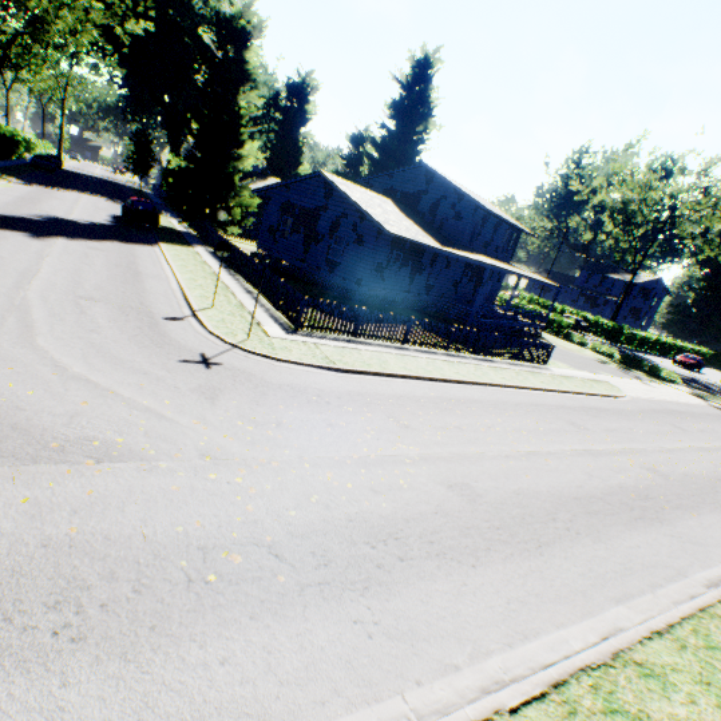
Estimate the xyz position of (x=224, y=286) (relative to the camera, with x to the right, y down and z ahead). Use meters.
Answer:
(-5.96, -3.24, 18.50)

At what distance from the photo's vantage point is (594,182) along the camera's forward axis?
2131 inches

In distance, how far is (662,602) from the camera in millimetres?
7031

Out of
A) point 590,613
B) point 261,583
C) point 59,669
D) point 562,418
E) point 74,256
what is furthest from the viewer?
point 74,256

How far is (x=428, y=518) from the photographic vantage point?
7.22 m

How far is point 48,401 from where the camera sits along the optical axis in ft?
23.1

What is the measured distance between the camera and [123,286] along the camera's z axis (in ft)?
47.4

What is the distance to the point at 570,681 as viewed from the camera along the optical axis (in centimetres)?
494

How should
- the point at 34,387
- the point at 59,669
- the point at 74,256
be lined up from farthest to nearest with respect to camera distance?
the point at 74,256
the point at 34,387
the point at 59,669

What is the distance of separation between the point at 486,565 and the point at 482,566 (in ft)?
0.31

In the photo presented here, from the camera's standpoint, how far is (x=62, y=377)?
7.84 meters

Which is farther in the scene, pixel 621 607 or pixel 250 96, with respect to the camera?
pixel 250 96

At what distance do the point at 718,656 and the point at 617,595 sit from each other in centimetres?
127

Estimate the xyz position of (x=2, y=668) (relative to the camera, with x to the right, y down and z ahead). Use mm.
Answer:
(-2927, 2503, 3502)

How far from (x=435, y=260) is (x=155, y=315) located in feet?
69.3

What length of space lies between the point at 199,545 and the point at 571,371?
78.1ft

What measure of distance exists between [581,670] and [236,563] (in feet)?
13.9

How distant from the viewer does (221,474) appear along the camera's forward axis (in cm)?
665

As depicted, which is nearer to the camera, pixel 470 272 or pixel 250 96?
pixel 250 96

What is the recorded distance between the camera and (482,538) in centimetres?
716

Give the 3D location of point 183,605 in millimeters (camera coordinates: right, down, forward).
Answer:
(-1841, 2539, 4483)

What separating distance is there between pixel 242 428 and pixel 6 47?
3397 cm

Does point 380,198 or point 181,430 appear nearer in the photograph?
point 181,430
